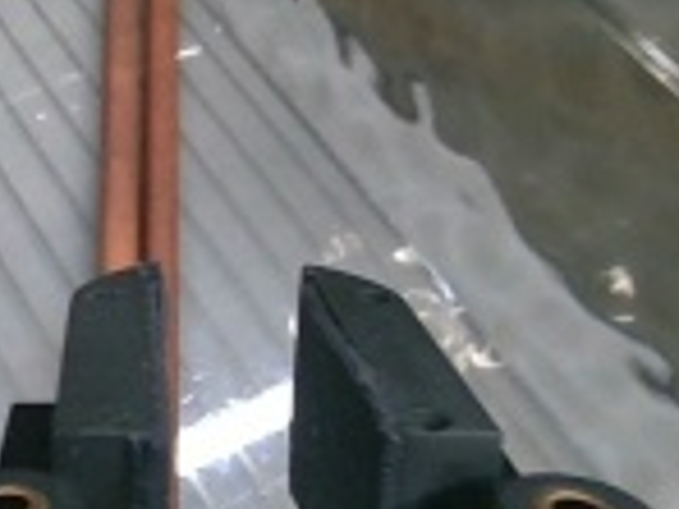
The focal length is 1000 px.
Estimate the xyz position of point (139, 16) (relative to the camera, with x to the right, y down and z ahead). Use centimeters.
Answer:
(-4.9, -5.8, 23.9)

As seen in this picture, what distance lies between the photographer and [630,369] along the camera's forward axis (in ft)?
0.649

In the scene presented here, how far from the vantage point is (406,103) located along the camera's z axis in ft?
0.690

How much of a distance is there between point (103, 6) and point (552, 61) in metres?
0.116

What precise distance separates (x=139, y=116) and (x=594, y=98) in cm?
9.9

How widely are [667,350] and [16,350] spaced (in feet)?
0.387

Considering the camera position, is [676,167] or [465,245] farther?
[465,245]

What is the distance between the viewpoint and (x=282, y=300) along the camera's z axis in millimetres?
206

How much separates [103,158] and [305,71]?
52mm

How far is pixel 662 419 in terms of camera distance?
20.8cm

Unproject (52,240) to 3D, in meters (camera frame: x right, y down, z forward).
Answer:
(-0.059, -0.003, 0.200)

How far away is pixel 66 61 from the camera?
227 mm

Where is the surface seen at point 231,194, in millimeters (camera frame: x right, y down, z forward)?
(-24, -13, 218)

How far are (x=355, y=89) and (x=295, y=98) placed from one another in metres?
0.019

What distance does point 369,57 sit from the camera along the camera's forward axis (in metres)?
0.215

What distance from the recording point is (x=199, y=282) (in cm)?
20.4

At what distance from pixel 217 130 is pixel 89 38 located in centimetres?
4.0

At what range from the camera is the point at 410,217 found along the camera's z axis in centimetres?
22.2

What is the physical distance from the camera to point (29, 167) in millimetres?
208
